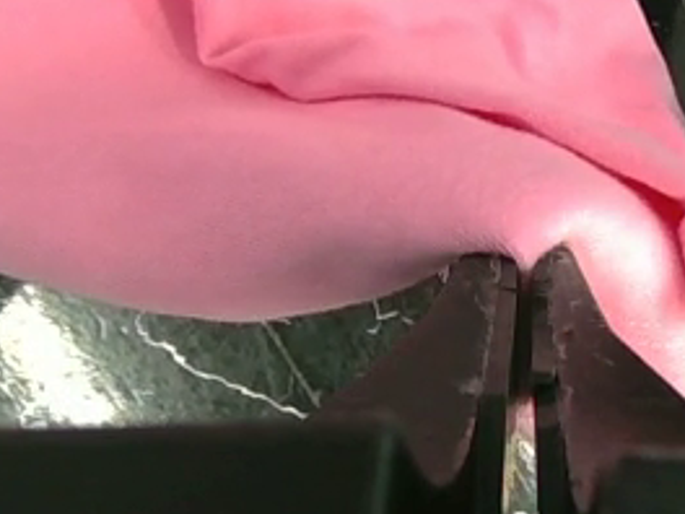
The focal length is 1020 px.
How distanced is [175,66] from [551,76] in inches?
3.94

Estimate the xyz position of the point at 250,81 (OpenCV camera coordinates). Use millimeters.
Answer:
(-20, -38, 225)

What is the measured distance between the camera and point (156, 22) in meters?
0.222

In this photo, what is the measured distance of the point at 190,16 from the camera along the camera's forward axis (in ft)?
0.733

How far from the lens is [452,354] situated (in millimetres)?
99

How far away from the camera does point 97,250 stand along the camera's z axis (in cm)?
20.2

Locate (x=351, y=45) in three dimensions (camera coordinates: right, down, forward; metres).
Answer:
(0.002, -0.047, 0.225)

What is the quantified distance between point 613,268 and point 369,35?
3.81 inches

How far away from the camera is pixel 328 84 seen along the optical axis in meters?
0.221

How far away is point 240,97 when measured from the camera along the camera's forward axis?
0.714 ft

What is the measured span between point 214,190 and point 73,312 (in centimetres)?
5.6

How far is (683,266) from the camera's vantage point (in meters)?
0.169

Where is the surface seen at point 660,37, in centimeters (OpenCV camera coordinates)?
(10.4, -7.2, 31.6)

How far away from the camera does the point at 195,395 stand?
0.813ft

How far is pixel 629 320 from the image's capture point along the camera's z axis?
0.537 ft

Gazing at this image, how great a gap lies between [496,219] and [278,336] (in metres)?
0.122

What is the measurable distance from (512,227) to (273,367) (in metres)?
0.126

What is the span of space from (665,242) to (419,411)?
95 millimetres
